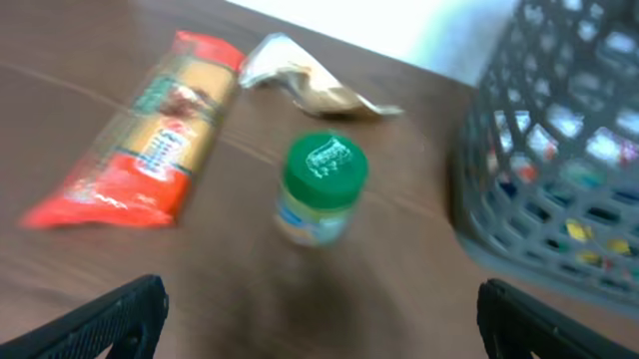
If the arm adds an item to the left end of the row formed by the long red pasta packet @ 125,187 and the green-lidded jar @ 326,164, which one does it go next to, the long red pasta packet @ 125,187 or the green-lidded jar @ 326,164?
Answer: The long red pasta packet.
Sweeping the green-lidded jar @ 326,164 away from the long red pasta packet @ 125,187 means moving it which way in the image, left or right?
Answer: Right.
